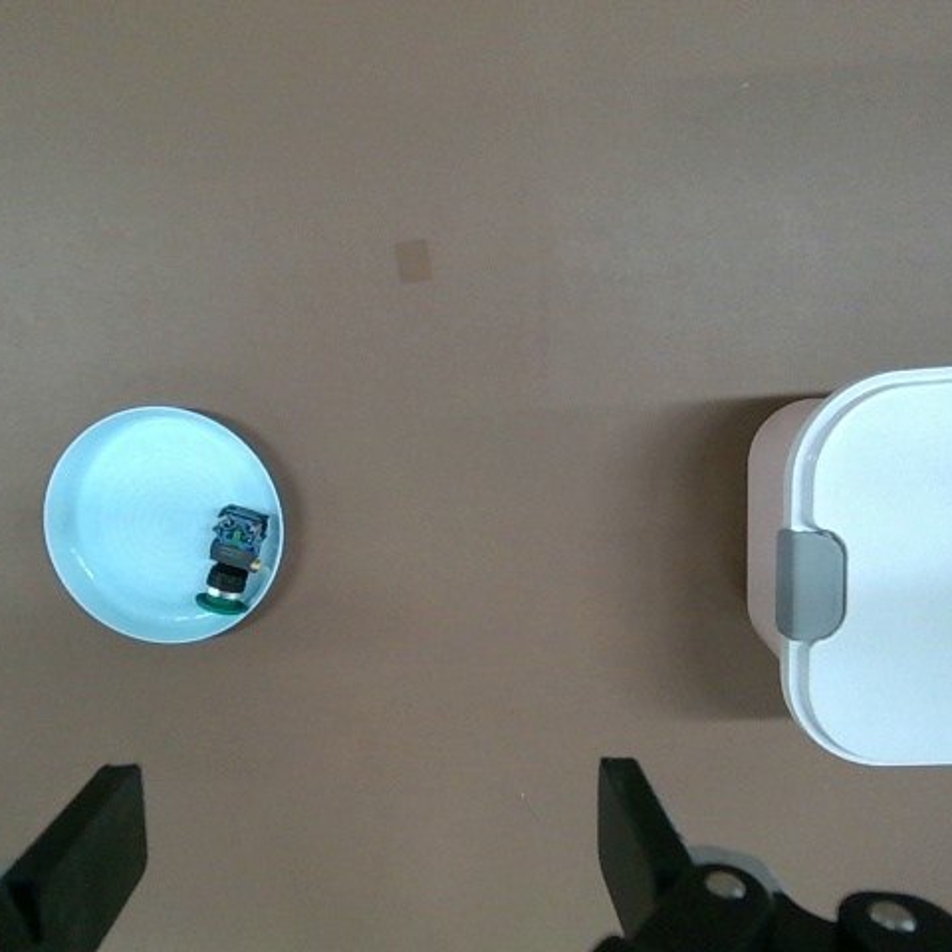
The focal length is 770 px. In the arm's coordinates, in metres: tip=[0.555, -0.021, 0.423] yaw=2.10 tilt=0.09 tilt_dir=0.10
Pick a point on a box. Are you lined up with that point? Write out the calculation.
Box: at (927, 574)
Spot straight below the gripper: (432, 469)
Offset right in the picture ≈ 0.287 m
Offset up in the picture ≈ -0.042 m
Picture right, in the arm's axes = (cos(yaw), sin(yaw)) = (cos(2.10), sin(2.10)) = (-0.505, 0.863)
Picture up, in the arm's axes = (-sin(yaw), cos(yaw)) = (-0.863, -0.505)
Move = offset right × picture right + offset up × picture up = 0.287 × (-0.505, 0.863) + (-0.042) × (-0.863, -0.505) = (-0.109, 0.269) m
Target = tip + move = (0.555, -0.021) + (-0.109, 0.269) = (0.446, 0.248) m
Length of the move = √((-0.109)² + 0.269²) = 0.290 m
Lined up (within 0.02 m)? 0.290 ≥ 0.02, so no
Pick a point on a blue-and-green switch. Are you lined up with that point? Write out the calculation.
Blue-and-green switch: at (235, 556)
Spot straight below the gripper: (432, 469)
Offset right in the picture ≈ -0.147 m
Offset up in the picture ≈ -0.058 m
Picture right, in the arm's axes = (cos(yaw), sin(yaw)) = (cos(2.10), sin(2.10)) = (-0.505, 0.863)
Picture up, in the arm's axes = (-sin(yaw), cos(yaw)) = (-0.863, -0.505)
Move = offset right × picture right + offset up × picture up = -0.147 × (-0.505, 0.863) + (-0.058) × (-0.863, -0.505) = (0.124, -0.098) m
Target = tip + move = (0.555, -0.021) + (0.124, -0.098) = (0.679, -0.119) m
Length of the move = √(0.124² + (-0.098)²) = 0.158 m
Lined up (within 0.02 m)? 0.158 ≥ 0.02, so no
